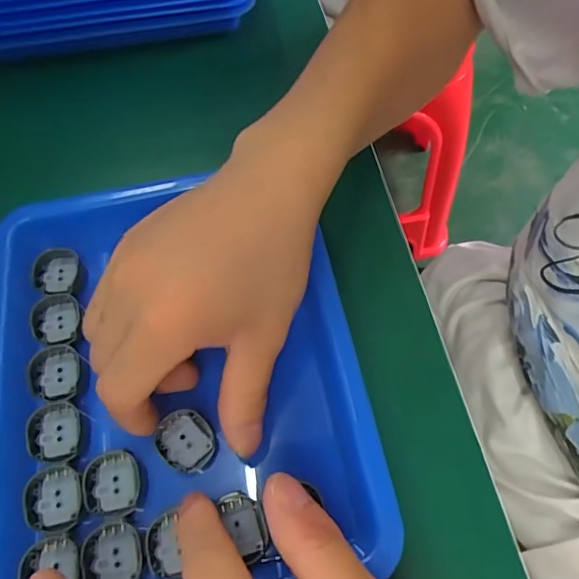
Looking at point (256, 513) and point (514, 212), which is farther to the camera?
point (514, 212)

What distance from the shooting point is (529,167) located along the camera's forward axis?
1.17m

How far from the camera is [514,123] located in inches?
47.78

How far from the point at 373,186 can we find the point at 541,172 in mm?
1072

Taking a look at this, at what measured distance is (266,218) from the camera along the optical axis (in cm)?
20.0

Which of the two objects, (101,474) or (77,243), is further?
(77,243)

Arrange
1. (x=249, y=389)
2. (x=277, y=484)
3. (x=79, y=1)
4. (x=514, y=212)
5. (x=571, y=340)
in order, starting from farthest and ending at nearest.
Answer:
(x=514, y=212), (x=79, y=1), (x=571, y=340), (x=249, y=389), (x=277, y=484)

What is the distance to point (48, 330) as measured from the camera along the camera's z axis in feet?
0.87

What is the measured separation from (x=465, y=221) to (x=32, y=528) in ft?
3.54

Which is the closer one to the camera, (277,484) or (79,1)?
(277,484)

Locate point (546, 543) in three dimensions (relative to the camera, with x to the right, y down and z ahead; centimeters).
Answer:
(15.5, 15.4, 29.9)

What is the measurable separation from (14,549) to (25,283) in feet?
0.44

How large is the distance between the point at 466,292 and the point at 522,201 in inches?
34.45

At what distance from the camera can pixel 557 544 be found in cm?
29.3

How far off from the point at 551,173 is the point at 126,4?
3.715 feet

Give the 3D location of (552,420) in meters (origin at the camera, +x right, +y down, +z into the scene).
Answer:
(0.156, 0.078, 0.293)

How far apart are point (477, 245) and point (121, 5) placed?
33.3 cm

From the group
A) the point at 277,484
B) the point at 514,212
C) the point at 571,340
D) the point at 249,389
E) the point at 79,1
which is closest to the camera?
the point at 277,484

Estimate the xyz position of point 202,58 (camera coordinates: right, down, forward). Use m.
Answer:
(-0.074, -0.198, 0.423)

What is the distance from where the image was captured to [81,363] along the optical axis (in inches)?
10.00

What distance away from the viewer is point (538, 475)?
31.2 centimetres

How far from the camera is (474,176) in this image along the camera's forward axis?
116.9 cm

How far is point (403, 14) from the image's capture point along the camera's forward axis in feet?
0.92
